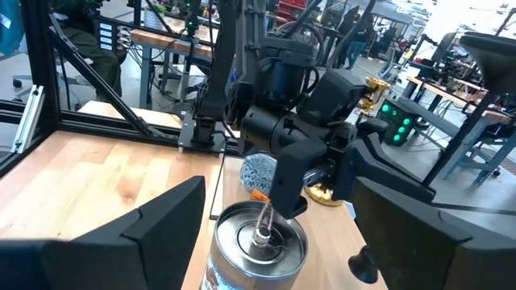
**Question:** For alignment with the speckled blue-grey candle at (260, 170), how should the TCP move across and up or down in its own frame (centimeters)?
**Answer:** left by 0.6 centimetres / down by 11.1 centimetres

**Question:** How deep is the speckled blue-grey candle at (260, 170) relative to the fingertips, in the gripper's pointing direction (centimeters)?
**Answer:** roughly 23.9 centimetres

